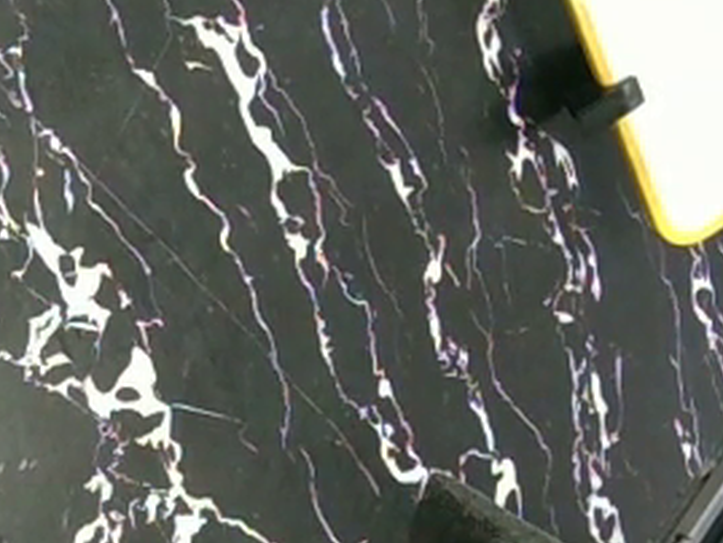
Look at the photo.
- How far back from the lens is the spot at <487, 6> in cm?
- 51.8 cm
- Say whether the spot at <444, 157> is located less than 20 cm from the camera that shot this.
- No
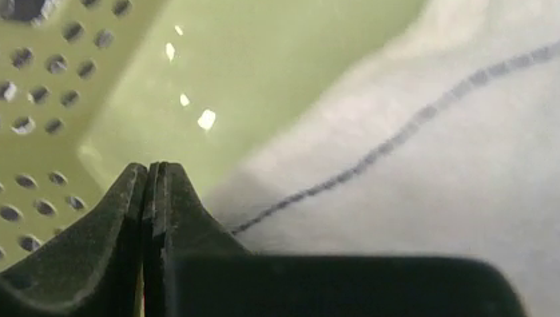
- How far back from the lens is the spot at <102, 163> in cm?
- 24.6 cm
- Say whether the spot at <185, 189> is located less than 6 cm from the camera that shot this.
- No
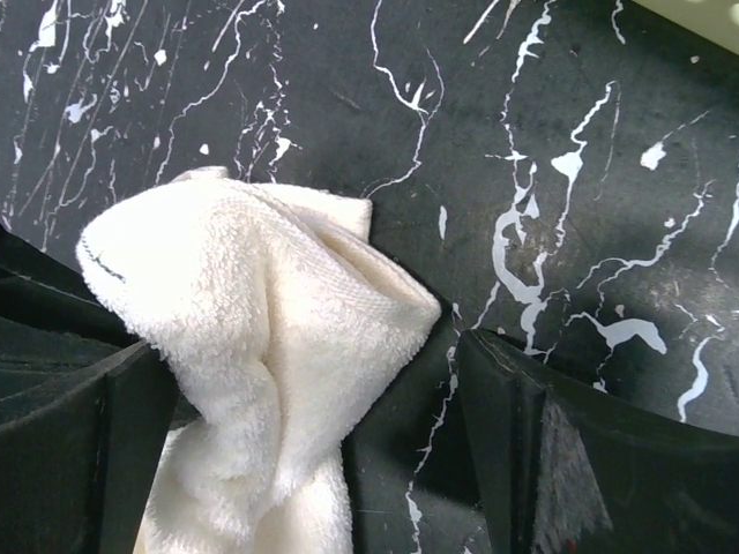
- How far back from the lens is the spot at <119, 184> in cm?
- 21.6 cm
- Say whether the spot at <155, 176> is located less than 15 cm from the camera that shot this.
- No
